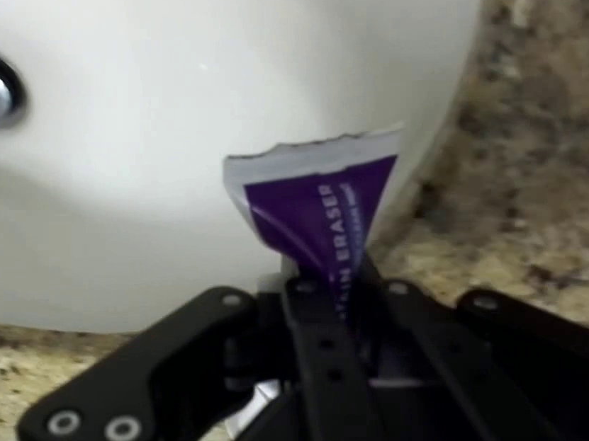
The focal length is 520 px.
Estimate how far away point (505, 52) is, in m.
0.142
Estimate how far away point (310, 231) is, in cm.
12.9
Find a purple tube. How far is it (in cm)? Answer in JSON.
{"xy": [322, 212], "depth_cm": 12.8}
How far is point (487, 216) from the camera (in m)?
0.165
